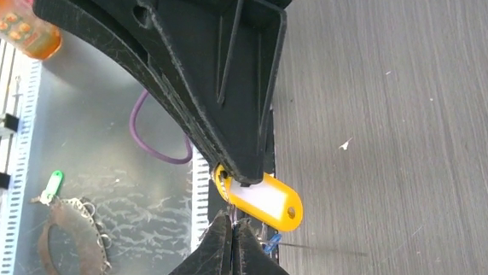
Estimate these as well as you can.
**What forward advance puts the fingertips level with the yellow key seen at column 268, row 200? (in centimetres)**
2.0 cm from the fingertips.

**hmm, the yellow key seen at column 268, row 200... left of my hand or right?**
Going by the photo, right.

